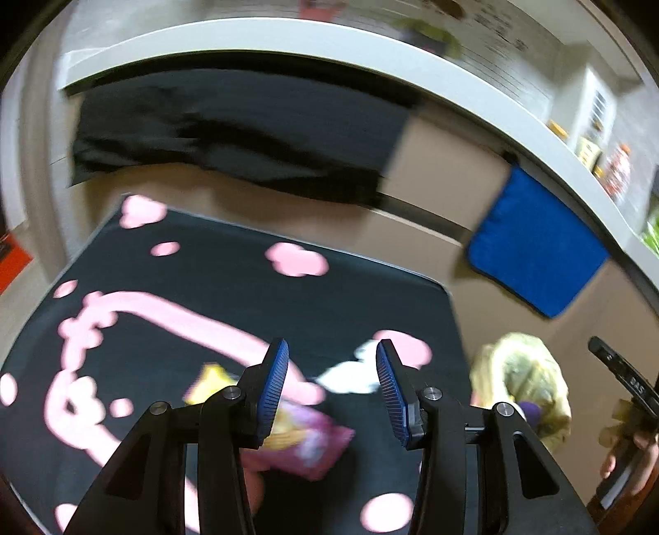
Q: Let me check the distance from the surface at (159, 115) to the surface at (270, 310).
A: 34.9cm
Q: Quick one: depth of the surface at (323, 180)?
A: 30.1cm
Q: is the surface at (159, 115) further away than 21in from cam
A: no
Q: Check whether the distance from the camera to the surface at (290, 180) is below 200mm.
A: no
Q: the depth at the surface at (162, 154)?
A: 29.5cm
